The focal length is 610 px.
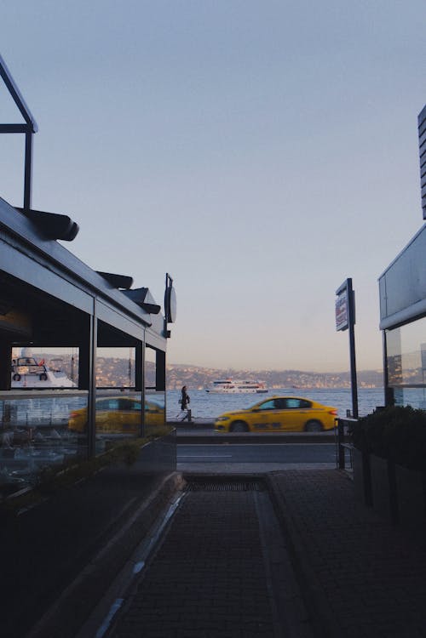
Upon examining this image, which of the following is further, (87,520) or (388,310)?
(388,310)

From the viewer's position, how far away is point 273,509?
9141 millimetres

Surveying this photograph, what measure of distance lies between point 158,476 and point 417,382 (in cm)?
446

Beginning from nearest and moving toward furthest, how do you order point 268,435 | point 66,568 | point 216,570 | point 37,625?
point 37,625 → point 66,568 → point 216,570 → point 268,435

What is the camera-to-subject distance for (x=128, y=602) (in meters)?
5.00

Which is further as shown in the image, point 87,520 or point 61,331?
point 61,331

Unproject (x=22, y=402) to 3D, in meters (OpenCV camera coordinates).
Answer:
(-1.53, 0.67, 4.85)

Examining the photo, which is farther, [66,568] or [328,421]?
[328,421]

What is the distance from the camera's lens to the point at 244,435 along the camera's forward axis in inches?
850

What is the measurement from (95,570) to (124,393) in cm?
368

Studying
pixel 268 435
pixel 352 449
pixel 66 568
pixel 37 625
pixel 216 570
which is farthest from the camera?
pixel 268 435

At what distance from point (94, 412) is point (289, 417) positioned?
16.6 m

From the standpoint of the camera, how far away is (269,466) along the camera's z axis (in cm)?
1499

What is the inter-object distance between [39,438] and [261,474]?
23.8 feet

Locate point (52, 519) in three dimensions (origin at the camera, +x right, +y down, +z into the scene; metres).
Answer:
(-1.33, 1.67, 5.03)

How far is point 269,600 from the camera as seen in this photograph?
505 centimetres

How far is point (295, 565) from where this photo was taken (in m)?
5.89

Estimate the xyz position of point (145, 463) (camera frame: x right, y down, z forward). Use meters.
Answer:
(-1.02, 2.17, 9.12)

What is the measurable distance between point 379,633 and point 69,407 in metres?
3.65

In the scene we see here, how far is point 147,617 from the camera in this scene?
4.64 metres

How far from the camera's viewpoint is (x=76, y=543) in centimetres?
541

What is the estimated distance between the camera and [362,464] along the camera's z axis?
8281 millimetres

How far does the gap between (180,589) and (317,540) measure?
174 centimetres
